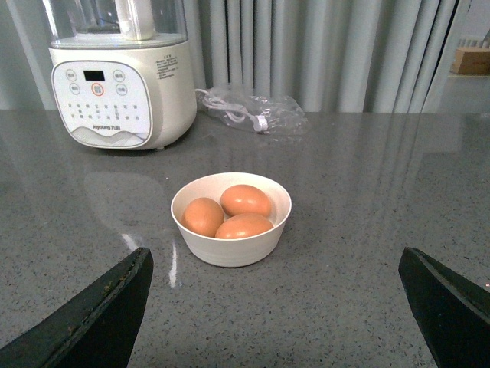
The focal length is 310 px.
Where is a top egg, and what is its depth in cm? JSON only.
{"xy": [242, 198], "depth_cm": 32.3}
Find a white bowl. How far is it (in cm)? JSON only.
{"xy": [247, 251], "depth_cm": 27.0}
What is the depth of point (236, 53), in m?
0.650
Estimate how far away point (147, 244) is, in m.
0.317
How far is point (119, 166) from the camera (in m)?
0.475
